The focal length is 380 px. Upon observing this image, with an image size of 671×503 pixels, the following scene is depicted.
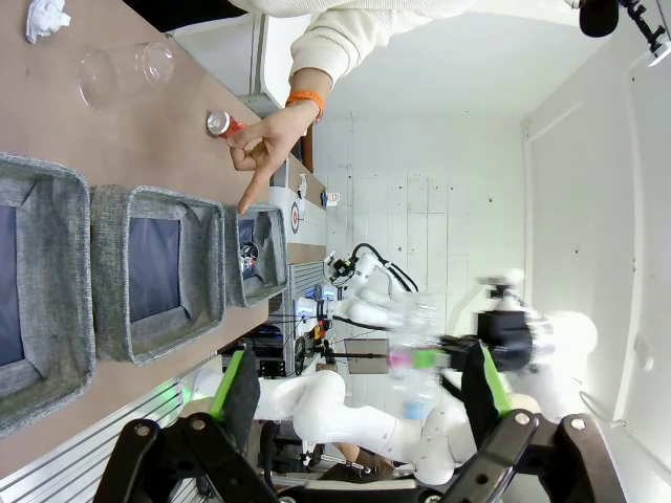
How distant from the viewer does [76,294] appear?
31.7 cm

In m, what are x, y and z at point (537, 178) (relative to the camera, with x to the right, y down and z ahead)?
(1.870, -0.738, 3.200)

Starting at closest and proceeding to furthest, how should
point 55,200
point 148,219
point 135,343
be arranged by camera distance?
point 55,200 → point 135,343 → point 148,219

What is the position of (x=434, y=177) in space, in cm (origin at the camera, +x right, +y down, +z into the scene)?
(93.5, -77.4, 357.4)

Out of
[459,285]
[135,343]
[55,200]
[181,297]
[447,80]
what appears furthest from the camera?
[459,285]

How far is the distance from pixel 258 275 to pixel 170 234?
42.5 centimetres

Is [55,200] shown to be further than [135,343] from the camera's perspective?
No

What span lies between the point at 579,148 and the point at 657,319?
1.449 m

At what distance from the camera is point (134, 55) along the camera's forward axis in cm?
36.3

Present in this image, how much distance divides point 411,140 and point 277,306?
2.328 meters

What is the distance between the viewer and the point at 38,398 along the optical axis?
0.269 m

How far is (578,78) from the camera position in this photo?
87.24 inches

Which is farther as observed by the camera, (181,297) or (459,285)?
(459,285)

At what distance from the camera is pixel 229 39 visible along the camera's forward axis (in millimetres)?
1769

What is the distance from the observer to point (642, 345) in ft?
5.161

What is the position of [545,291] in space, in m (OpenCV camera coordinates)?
(1.823, 0.306, 3.006)

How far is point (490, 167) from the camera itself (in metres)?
3.511

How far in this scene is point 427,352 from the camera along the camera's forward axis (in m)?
0.448

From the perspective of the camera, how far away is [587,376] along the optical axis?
83.90 inches

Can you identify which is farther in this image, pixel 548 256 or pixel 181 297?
pixel 548 256

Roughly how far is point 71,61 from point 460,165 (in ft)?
11.856

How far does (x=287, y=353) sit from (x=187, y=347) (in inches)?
56.19

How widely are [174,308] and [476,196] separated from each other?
3.400 meters
